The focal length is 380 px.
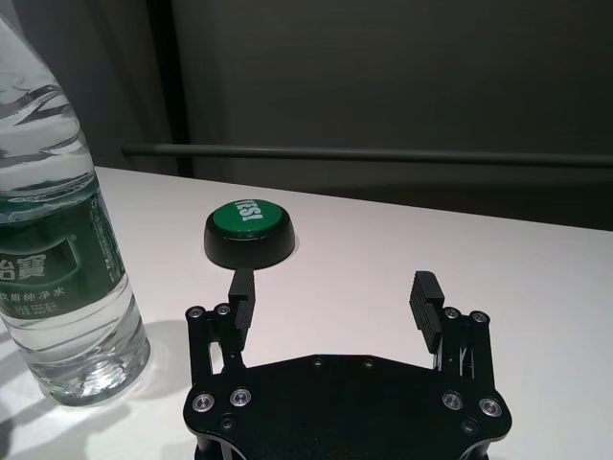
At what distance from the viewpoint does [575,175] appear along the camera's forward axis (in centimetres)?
77.8

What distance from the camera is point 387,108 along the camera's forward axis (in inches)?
31.28

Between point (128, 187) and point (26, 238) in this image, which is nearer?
point (26, 238)

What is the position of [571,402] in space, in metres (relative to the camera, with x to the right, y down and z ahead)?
(0.153, 0.098, 0.217)

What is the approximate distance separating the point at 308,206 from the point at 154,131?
0.581m

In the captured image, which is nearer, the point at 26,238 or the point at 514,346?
the point at 26,238

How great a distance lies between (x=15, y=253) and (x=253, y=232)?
17.5 centimetres

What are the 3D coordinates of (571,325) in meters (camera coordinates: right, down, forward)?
(0.190, 0.066, 0.270)

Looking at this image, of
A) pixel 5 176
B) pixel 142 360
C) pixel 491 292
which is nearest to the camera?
pixel 5 176

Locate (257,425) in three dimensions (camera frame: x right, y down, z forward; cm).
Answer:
(-1.3, 4.9, 9.5)

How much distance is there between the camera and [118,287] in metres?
0.197

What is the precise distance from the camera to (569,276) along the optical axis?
31.9 centimetres

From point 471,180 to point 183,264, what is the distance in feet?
2.292

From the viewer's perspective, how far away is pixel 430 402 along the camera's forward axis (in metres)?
0.102

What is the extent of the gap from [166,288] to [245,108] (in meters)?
0.636

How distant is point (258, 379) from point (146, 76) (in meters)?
0.858

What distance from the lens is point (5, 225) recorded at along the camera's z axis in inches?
6.12

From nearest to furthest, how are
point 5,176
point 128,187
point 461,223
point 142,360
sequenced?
1. point 5,176
2. point 142,360
3. point 461,223
4. point 128,187

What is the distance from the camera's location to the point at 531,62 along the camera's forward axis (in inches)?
27.59

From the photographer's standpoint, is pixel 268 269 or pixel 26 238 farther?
pixel 268 269

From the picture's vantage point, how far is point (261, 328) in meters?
0.271

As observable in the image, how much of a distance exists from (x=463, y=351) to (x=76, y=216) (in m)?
0.169

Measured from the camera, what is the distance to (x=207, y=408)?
10.1 centimetres
